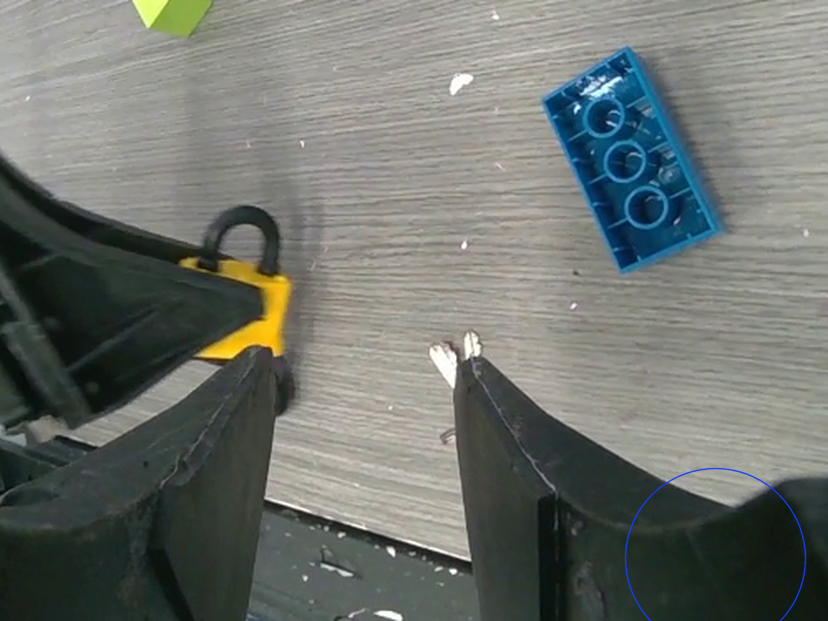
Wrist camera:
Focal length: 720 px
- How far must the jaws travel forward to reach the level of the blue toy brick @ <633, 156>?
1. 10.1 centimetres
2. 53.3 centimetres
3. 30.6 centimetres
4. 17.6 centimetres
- 1. 10.1 centimetres
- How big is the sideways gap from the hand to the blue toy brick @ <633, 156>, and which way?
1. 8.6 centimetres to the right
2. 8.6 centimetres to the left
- 1. 8.6 centimetres to the right
